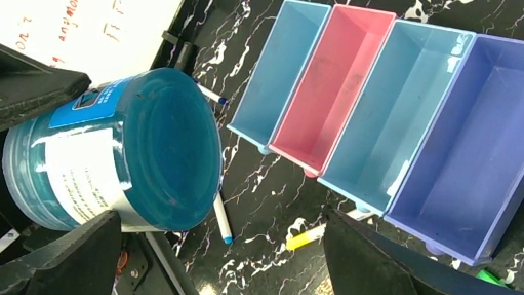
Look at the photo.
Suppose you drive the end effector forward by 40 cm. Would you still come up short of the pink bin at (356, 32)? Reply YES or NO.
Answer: NO
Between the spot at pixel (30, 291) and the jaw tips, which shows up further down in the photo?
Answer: In the photo, the spot at pixel (30, 291) appears further down.
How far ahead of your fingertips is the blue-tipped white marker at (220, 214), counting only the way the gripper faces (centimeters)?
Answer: Roughly 23.7 cm.
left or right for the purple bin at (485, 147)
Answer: Hmm, right.
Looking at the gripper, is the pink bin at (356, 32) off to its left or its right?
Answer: Right!
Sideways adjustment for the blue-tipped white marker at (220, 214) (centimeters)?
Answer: It's 0.5 cm to the left.
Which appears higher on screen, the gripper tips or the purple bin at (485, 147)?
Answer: In the image, the purple bin at (485, 147) appears higher than the gripper tips.
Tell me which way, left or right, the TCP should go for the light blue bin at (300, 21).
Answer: I'm going with right.
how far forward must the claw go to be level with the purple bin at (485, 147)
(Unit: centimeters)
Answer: 16.1 cm in the pointing direction.
